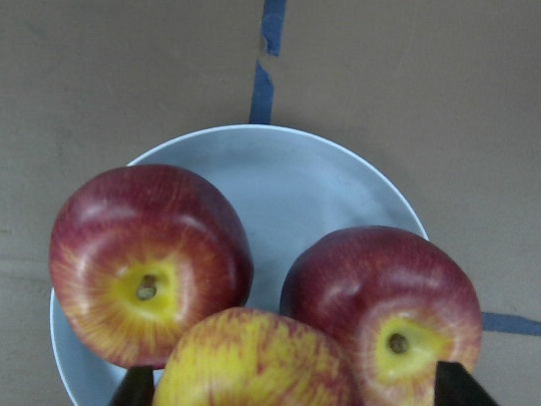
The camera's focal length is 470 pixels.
closer one (the spot at column 286, row 365, the spot at column 338, row 52):
spot at column 286, row 365
dist the spot at column 4, row 166 to the spot at column 181, row 205 (millimetres):
108
range the spot at column 15, row 116 to the spot at column 505, row 278 (millimetres):
254
the spot at column 181, row 205 compared to the spot at column 319, row 197, nearer:
spot at column 181, row 205
the spot at column 505, row 278 camera range (millimetres):
245
the spot at column 15, row 116 depth from viewpoint (millimetres):
210
estimated 3D distance, the spot at column 286, row 365 to the spot at column 319, row 197 (millimetres):
118
sensor-to-spot at column 4, row 166 distance (millimetres):
213
